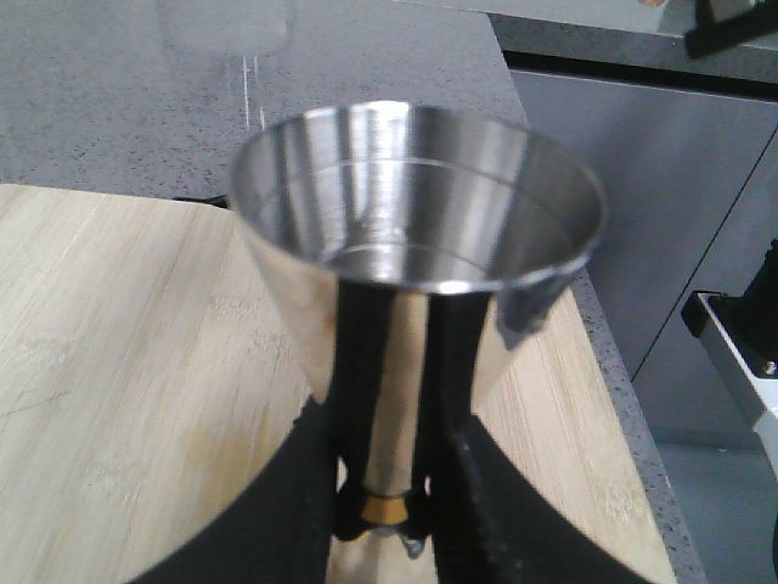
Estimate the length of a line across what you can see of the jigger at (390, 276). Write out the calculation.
Physical size ≈ 7.5 cm
Endpoints: (390, 101), (390, 532)
Size in the image = 532 − 101 = 431 px
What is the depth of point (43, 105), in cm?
38.9
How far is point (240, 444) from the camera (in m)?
0.196
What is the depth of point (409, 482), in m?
0.085
